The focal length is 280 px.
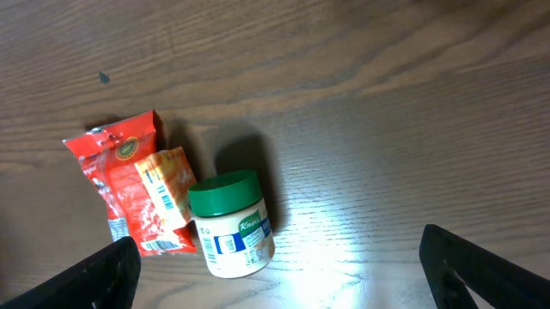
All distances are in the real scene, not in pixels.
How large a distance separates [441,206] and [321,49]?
0.173m

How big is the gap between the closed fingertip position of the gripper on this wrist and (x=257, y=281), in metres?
0.243

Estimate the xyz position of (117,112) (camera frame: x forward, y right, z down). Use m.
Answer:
(0.319, -0.178, -0.048)

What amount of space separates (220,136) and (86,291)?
0.224 m

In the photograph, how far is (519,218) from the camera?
0.227 meters

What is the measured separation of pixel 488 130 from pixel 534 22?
0.081 meters

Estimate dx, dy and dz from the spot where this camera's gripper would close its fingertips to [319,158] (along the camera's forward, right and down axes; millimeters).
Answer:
(169, 44, -30)

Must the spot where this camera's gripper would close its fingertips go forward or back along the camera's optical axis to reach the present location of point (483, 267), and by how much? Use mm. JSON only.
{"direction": "back", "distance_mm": 28}

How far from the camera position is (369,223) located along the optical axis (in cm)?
26.3

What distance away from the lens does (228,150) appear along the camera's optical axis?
289 millimetres

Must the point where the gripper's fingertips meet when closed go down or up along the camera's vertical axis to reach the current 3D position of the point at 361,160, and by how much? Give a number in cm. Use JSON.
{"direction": "up", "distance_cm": 2.9}

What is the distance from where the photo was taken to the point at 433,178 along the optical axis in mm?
240

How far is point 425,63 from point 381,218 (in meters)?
0.140

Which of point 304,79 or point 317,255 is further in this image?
point 317,255

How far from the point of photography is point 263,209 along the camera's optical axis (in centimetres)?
25.0

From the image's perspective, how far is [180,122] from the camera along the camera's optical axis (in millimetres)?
298

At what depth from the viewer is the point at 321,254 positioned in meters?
0.283

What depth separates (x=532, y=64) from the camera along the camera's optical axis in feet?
0.675

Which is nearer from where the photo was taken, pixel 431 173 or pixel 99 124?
pixel 431 173

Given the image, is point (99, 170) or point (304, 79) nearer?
point (304, 79)

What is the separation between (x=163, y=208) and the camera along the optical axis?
0.266 metres

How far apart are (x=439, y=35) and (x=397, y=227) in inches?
6.55

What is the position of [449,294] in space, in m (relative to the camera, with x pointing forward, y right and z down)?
(0.081, 0.052, 0.042)

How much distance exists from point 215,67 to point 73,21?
7.20 inches

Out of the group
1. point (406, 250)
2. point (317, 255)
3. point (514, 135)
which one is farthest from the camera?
point (317, 255)

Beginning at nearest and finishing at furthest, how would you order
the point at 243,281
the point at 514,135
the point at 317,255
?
the point at 514,135 < the point at 317,255 < the point at 243,281

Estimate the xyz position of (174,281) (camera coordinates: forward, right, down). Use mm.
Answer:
(346, -122, 160)
